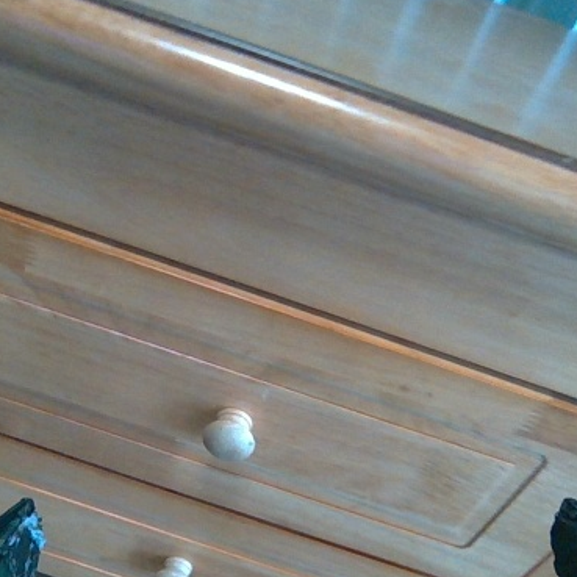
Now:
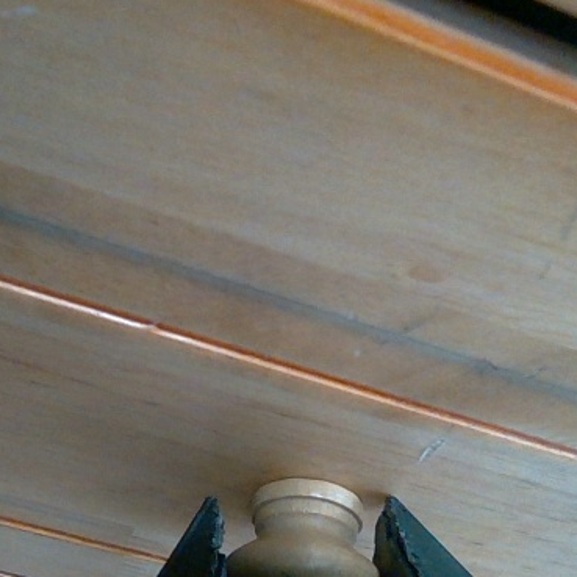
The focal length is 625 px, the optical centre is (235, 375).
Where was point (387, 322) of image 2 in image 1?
[240, 352]
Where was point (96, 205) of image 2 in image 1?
[173, 324]
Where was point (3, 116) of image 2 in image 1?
[156, 306]
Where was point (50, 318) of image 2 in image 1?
[160, 350]
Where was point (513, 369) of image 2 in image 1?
[274, 365]
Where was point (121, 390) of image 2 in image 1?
[176, 372]
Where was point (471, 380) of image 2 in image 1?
[265, 368]
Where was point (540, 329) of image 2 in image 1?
[275, 353]
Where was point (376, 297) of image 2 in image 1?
[236, 345]
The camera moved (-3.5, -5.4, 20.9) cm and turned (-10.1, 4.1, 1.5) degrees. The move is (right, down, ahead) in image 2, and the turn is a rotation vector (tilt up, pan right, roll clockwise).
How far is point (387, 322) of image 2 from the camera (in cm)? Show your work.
Same point in image 1: (240, 352)
Lens distortion: small
Without the rotation = (240, 352) rotated by (10.1, -4.1, -1.5) degrees = (193, 240)
Disparity in x = 193 - 387 = -194 px
Pixels from centre = 193 - 235 = -42 px
Depth = (focal length · move right - pixels from centre · move ahead) / disparity = (625 · (-3.5) - (-42) · 20.9) / (-194) = (-2187.5 - (-877.8)) / (-194) = -1309.7 / (-194) = 6.8 cm
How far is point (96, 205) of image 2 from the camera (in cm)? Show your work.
Same point in image 1: (173, 324)
Lens distortion: small
Without the rotation = (173, 324) rotated by (10.1, -4.1, -1.5) degrees = (122, 211)
Disparity in x = 122 - 96 = 26 px
Pixels from centre = 122 - 235 = -113 px
Depth = (focal length · move right - pixels from centre · move ahead) / disparity = (625 · (-3.5) - (-113) · 20.9) / 26 = (-2187.5 - (-2361.7)) / 26 = 174.2 / 26 = 6.7 cm
